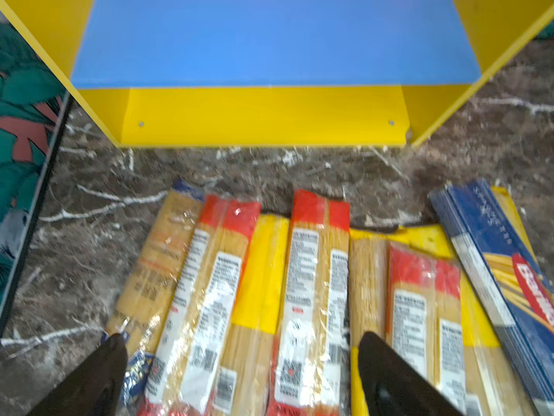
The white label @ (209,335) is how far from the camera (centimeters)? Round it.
About 31 cm from the camera.
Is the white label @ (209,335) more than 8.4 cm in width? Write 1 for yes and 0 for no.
0
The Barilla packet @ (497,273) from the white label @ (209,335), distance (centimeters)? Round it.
I'd say 34 cm.
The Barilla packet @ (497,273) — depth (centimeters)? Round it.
That's 30 cm.
